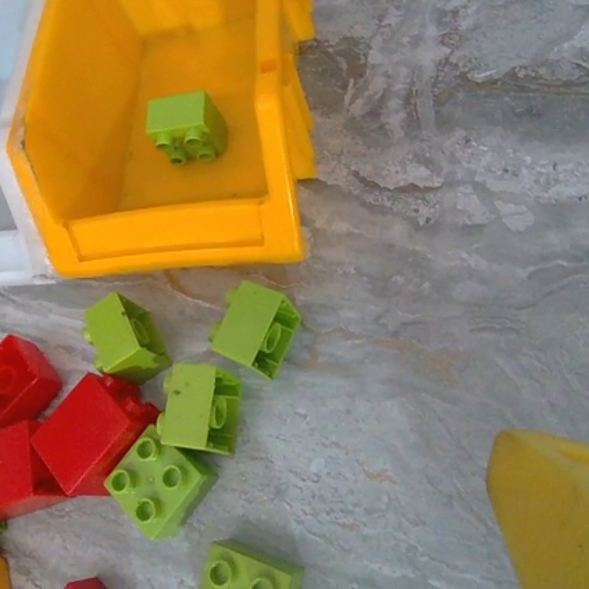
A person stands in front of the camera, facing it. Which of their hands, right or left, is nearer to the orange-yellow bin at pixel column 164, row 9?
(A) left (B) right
B

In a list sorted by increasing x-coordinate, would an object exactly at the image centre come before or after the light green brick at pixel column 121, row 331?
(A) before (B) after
B

